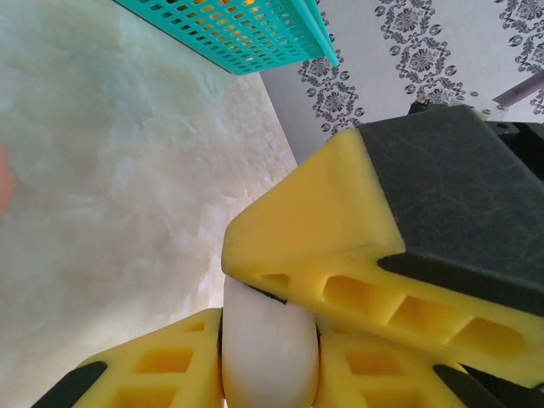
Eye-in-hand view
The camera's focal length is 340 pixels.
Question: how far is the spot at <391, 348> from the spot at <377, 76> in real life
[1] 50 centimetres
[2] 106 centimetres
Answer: 1

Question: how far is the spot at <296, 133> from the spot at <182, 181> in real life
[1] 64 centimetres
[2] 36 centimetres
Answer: 2

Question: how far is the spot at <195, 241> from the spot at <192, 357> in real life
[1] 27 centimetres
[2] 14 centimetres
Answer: 2

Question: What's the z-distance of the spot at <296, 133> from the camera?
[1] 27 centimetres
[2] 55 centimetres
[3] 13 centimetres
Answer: 2

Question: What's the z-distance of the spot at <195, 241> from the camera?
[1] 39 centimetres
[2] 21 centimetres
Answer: 2

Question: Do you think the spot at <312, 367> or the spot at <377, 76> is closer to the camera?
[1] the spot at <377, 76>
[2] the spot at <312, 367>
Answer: 2

